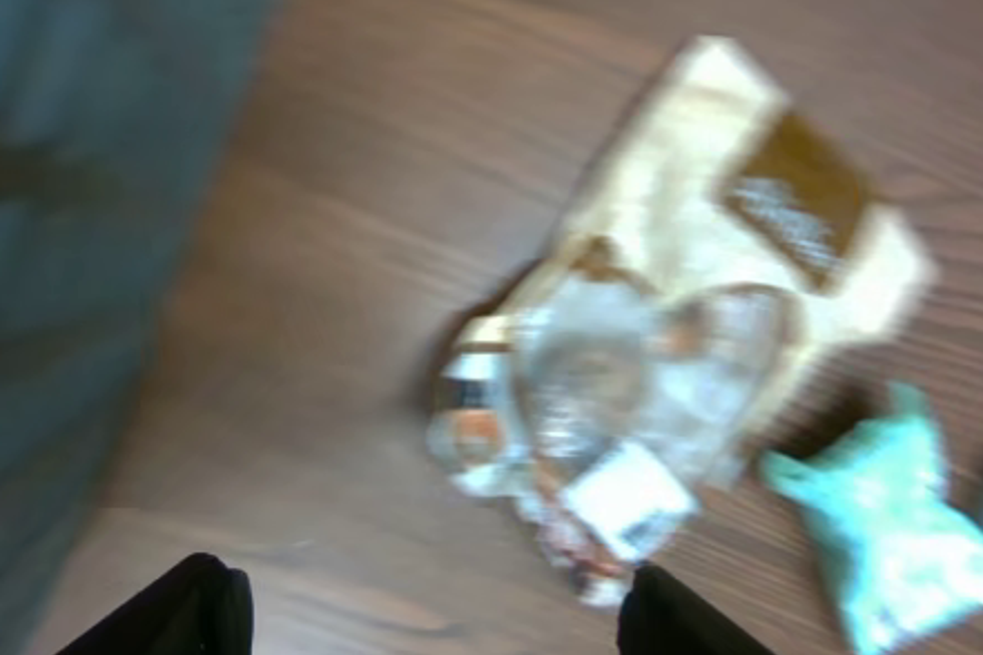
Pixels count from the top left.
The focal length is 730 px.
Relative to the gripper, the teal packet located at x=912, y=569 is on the right.
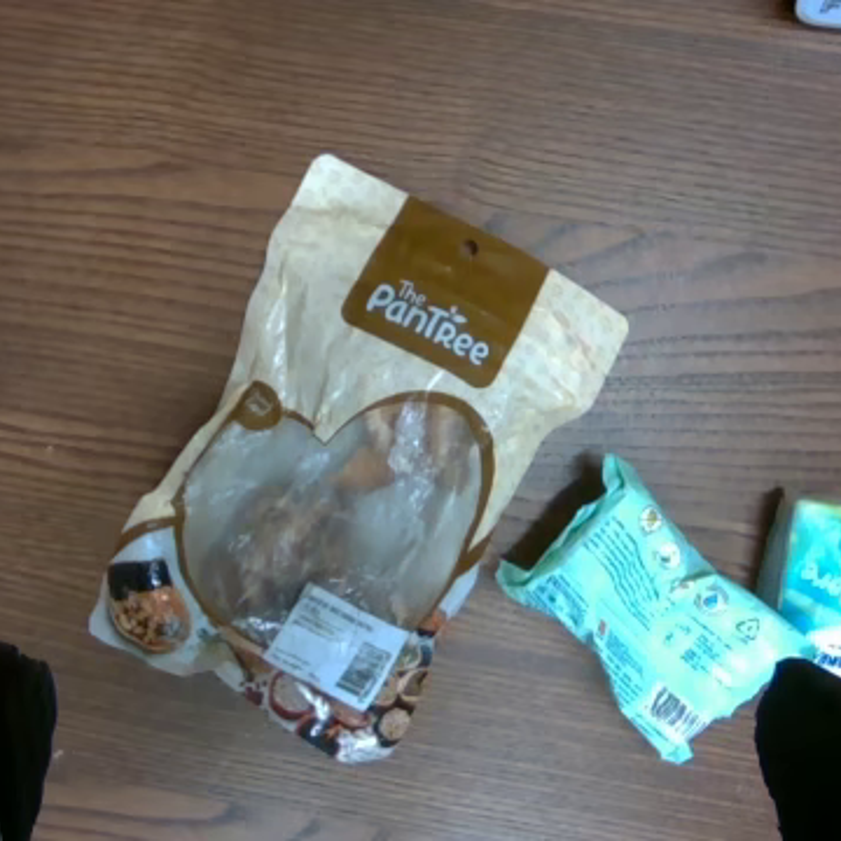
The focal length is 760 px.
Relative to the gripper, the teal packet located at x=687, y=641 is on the right.
